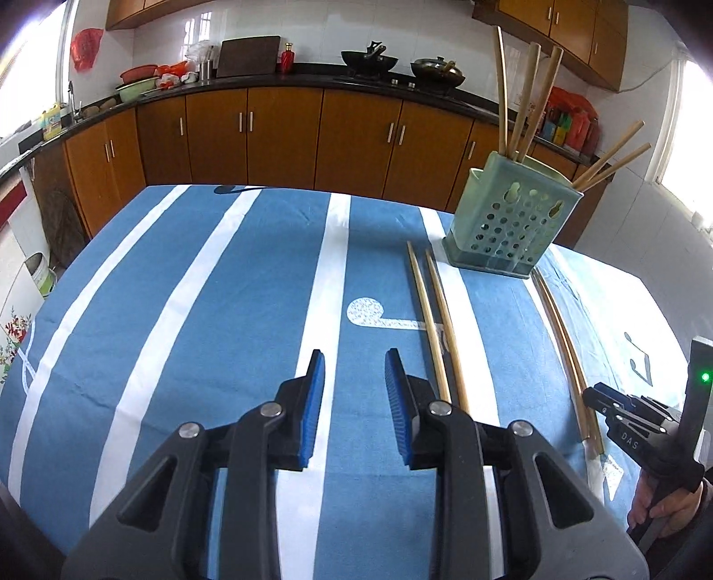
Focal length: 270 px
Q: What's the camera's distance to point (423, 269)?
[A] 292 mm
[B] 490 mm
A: A
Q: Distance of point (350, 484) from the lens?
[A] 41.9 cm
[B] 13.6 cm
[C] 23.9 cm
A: B
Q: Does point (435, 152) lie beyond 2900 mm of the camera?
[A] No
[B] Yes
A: A
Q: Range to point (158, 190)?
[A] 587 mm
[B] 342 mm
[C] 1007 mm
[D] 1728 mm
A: B
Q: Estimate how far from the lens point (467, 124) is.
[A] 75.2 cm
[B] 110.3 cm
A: B
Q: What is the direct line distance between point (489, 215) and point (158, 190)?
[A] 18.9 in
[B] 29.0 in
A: A
